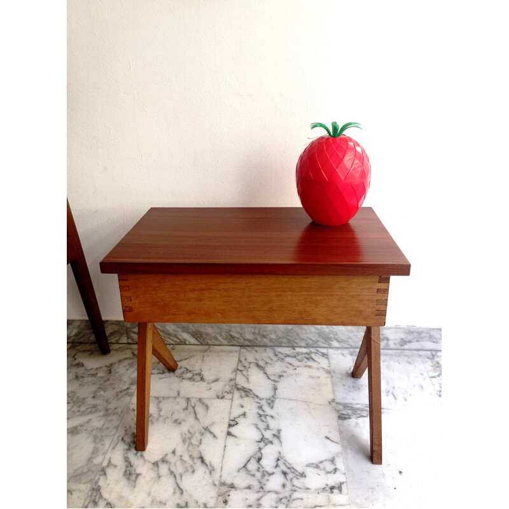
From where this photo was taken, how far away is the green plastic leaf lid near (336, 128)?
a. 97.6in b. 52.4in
b
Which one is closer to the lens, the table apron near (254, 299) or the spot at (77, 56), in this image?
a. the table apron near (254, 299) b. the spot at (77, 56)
a
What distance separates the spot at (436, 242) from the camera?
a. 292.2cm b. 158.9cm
b
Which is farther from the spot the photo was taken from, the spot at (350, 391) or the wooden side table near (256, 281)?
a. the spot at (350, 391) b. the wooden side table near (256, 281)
a
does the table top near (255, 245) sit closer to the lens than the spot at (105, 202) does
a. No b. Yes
b
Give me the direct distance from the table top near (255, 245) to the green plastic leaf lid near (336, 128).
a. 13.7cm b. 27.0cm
b
